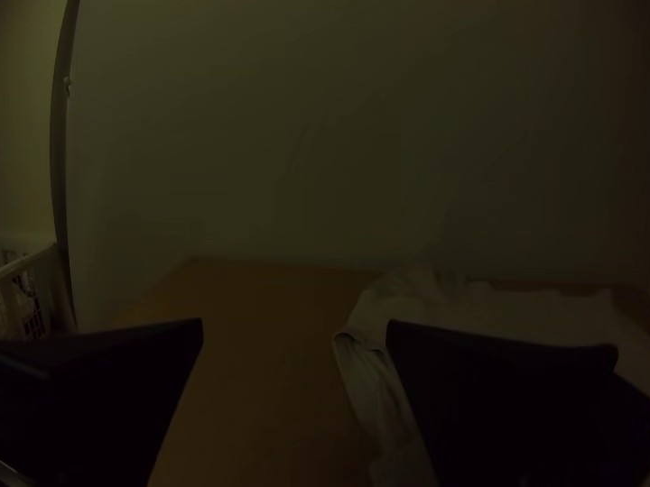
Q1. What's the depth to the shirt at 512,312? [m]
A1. 0.409 m

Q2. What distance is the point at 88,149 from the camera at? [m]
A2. 0.515 m

